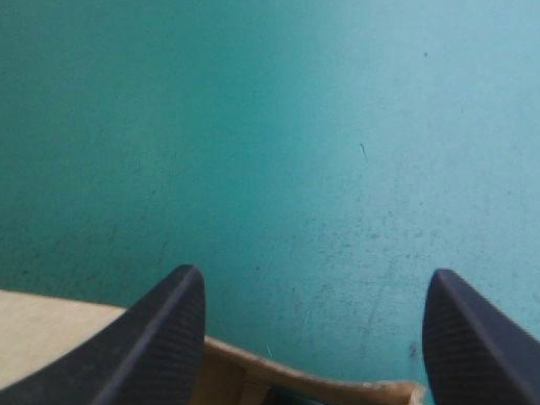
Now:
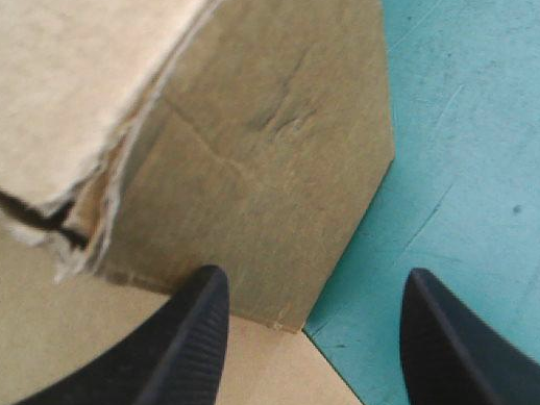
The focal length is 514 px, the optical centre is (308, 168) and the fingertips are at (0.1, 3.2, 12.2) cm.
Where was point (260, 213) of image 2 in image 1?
out of view
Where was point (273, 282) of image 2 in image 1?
out of view
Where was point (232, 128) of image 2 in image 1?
out of view
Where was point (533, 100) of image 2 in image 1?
[359, 307]
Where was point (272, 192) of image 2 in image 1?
out of view
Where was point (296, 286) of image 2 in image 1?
out of view
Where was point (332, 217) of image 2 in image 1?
out of view
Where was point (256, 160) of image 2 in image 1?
out of view
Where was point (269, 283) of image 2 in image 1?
out of view
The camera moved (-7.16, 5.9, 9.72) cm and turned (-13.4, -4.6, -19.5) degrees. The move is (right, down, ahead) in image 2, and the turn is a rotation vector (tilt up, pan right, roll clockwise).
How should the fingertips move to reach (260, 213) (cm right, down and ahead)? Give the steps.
Match in image 1: out of view, so can't triangulate
Depth ≈ 13.3 cm
Right of the camera = (x - centre x) · depth / focal length = (260 - 308) · 13.3 / 514 = -1.2 cm
Down from the camera = (y - centre y) · depth / focal length = (213 - 168) · 13.3 / 514 = 1.2 cm
From the fingertips = (right, down, depth) - fingertips = (-1.2, 1.2, 13.3) - (0.1, 3.2, 12.2) = (-1.3, -2.0, 1.1) cm
If I closed now, would that point be between the fingertips? no
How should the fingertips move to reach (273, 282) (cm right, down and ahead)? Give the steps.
Match in image 1: out of view, so can't triangulate
Depth ≈ 17.4 cm
Right of the camera = (x - centre x) · depth / focal length = (273 - 308) · 17.4 / 514 = -1.2 cm
Down from the camera = (y - centre y) · depth / focal length = (282 - 168) · 17.4 / 514 = 3.9 cm
From the fingertips = (right, down, depth) - fingertips = (-1.2, 3.9, 17.4) - (0.1, 3.2, 12.2) = (-1.3, 0.7, 5.2) cm
If I closed now, would that point be between the fingertips? no
